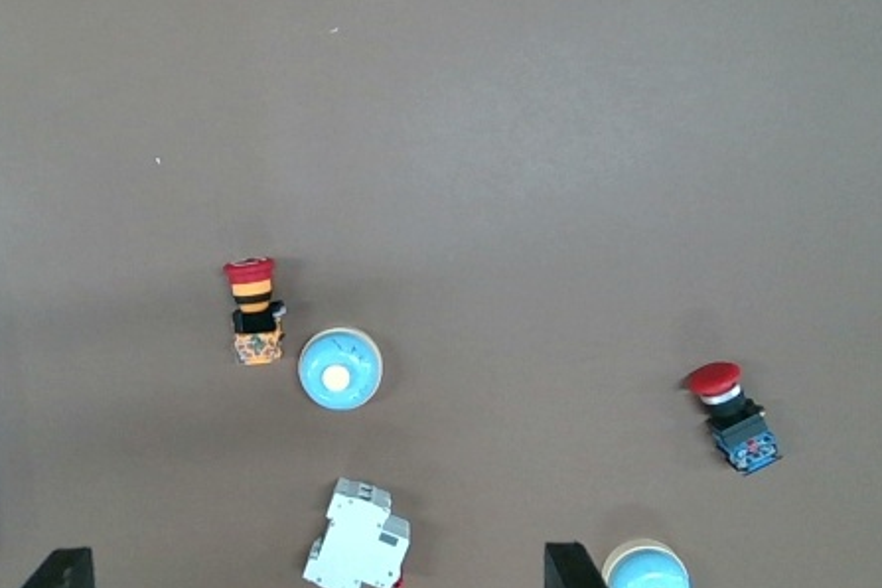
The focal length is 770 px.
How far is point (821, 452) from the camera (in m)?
0.58
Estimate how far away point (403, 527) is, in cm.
58.6
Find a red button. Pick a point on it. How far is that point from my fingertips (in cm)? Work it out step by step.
Where the fingertips would meet: at (318, 559), depth ≈ 16.4 cm
Red button: at (717, 377), depth ≈ 56.0 cm
Forward = object depth - fingertip depth = 56.0 - 16.4 = 39.6 cm
Right of the fingertips ≈ 26.7 cm
Down from the fingertips ≈ 1.1 cm
Total distance = sqrt(forward^2 + right^2 + down^2) = sqrt(39.6^2 + 26.7^2 + 1.1^2) = 47.8 cm
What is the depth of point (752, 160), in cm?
56.4
